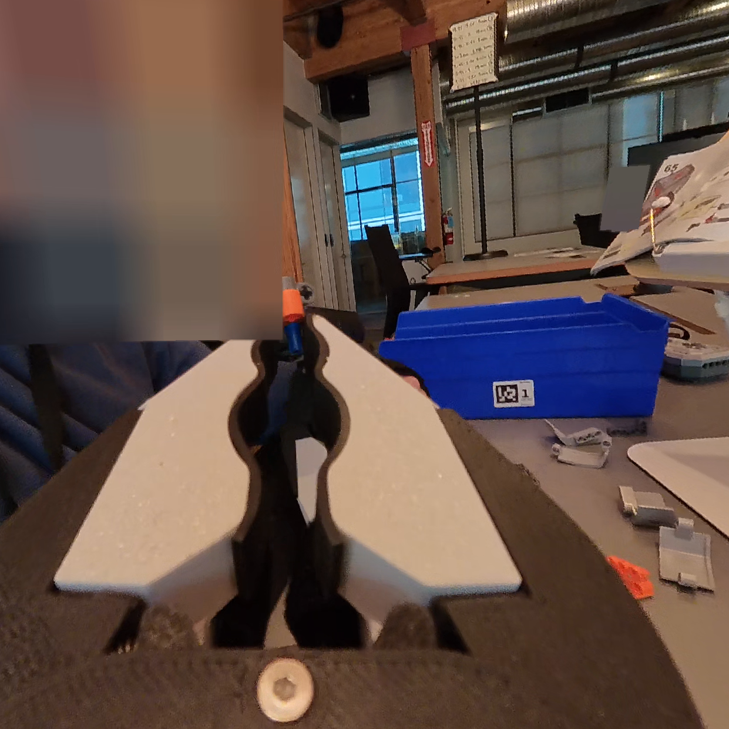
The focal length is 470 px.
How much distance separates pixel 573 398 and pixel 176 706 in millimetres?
550

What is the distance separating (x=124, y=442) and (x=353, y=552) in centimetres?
4.5

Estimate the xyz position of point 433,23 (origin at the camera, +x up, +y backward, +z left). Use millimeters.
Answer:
(3262, -4698, -598)

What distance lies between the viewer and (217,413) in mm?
89

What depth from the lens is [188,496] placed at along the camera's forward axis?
72 mm

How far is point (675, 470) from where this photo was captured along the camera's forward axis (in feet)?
1.387

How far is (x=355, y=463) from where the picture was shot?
0.272 ft

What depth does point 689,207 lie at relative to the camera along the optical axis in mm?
405

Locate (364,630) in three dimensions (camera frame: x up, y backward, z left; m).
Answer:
(-0.146, -0.262, 0.003)

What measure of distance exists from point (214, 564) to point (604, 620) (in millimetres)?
51

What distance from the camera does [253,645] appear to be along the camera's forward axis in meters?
0.258

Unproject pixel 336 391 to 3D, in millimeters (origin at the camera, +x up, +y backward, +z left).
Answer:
(-6, -100, 7)

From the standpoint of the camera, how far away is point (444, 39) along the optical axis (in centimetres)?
473.4

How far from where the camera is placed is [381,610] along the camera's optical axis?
0.237 feet

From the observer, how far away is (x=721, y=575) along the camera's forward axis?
0.310 meters
